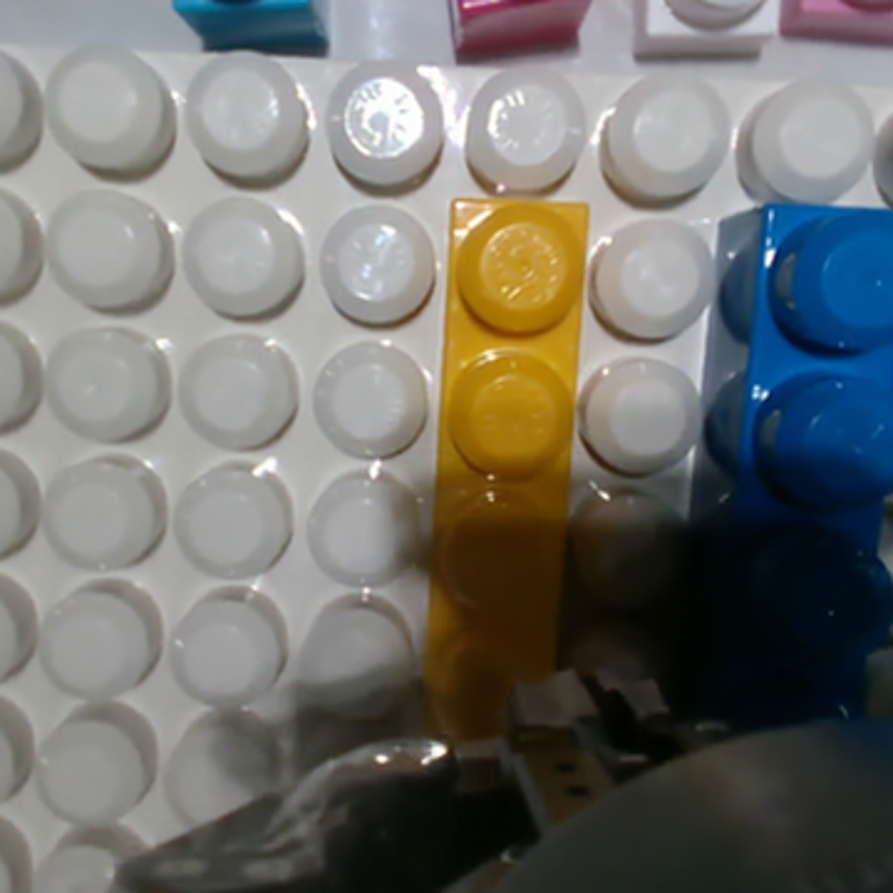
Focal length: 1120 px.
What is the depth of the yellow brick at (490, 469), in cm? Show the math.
Real size ≈ 3.0 cm
Edge pixels: (437, 466), (568, 474)
Size in pixels = sqrt((568 - 437)^2 + (474 - 466)^2) = 131 px
Distance from the camera = focal length * real size / size in pixels = 1120 * 3.0 / 131 = 25.6 cm
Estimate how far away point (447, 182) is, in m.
0.268
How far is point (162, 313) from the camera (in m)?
0.275
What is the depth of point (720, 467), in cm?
25.2
